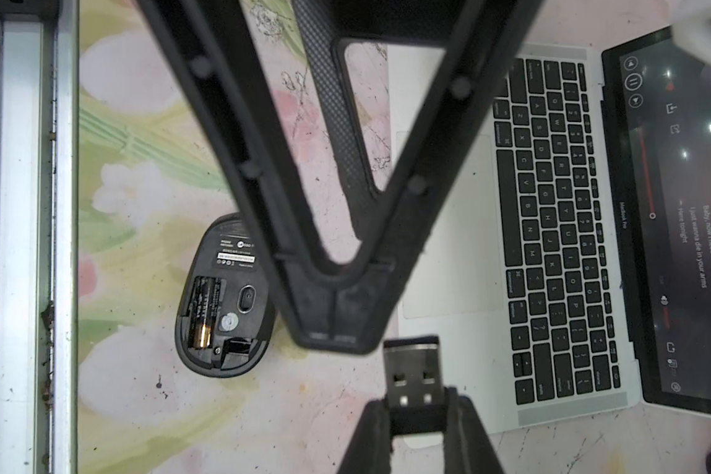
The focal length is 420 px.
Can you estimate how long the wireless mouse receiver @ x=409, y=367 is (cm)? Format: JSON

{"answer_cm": 2.0}

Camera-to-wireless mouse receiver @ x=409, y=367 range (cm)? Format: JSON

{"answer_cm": 8.9}

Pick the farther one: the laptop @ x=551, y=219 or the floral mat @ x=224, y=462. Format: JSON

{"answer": "laptop"}

